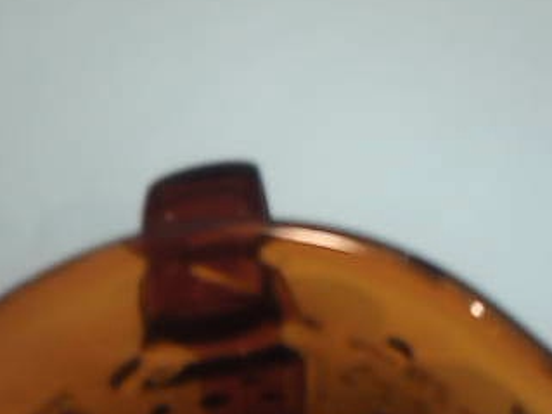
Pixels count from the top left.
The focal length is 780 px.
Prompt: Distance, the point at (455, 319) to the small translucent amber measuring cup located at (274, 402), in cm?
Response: That's roughly 2.7 centimeters.

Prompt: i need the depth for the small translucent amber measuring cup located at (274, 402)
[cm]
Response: About 8.3 centimeters from the camera.

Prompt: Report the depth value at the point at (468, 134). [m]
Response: The depth is 0.148 meters.

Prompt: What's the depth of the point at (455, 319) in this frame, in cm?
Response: The camera is 6.2 centimeters from the point at (455, 319).

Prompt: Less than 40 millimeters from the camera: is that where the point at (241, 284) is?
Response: No.

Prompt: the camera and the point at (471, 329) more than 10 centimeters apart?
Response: No.

